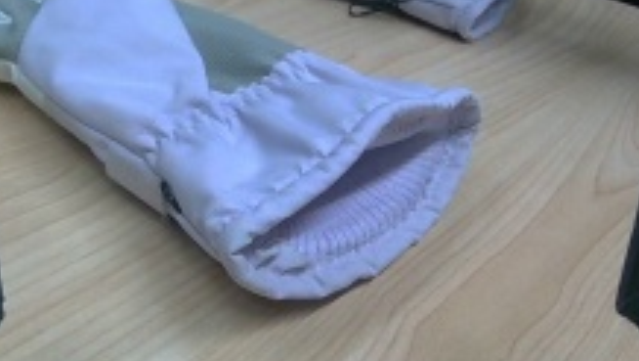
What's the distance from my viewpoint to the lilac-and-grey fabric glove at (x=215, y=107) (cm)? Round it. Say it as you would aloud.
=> Nineteen centimetres
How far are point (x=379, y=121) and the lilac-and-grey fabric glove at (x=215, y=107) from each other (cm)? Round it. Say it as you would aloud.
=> Five centimetres
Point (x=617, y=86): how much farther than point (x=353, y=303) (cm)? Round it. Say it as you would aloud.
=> Fifteen centimetres
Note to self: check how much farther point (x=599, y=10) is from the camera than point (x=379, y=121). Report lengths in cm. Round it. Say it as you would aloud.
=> Twenty-five centimetres
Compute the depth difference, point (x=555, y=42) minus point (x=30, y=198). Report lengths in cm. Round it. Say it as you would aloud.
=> Seventeen centimetres
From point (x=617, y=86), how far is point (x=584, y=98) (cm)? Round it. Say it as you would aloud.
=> Three centimetres
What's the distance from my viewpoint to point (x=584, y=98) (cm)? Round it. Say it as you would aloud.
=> Thirty-two centimetres
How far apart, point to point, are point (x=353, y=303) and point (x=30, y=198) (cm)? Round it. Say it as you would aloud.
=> Eleven centimetres
